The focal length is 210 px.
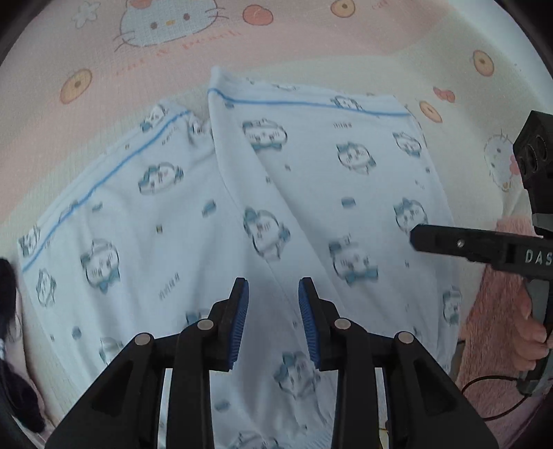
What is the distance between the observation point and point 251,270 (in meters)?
0.142

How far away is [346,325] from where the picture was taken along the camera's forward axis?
0.077 meters

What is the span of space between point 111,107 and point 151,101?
0.234 feet

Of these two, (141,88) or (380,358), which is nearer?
(380,358)

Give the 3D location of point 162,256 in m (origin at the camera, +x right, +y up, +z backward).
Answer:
(-0.082, -0.018, -0.142)

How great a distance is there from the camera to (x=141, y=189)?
0.166 m

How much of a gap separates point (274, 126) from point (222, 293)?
0.168 meters

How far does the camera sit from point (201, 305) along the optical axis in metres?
0.135

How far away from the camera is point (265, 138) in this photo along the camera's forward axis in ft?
0.639

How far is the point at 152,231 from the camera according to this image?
0.145 m

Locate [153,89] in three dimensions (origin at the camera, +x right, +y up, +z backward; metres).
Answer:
(-0.166, 0.198, -0.213)

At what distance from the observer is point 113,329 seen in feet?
0.385

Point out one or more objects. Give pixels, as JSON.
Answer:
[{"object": "fuzzy pink sleeve", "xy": [490, 321]}]

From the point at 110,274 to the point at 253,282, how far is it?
12.0 centimetres

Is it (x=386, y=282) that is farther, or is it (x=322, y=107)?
(x=322, y=107)

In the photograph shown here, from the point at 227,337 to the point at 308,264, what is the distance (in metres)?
0.084

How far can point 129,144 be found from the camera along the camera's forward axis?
17.9cm

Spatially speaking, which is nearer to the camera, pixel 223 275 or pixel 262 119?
pixel 223 275
